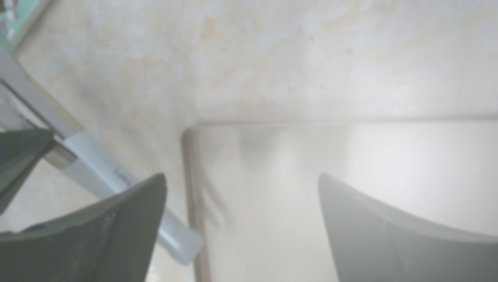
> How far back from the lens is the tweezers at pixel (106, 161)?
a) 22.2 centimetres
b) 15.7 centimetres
a)
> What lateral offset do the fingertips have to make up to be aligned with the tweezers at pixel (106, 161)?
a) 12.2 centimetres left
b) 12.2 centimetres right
a)
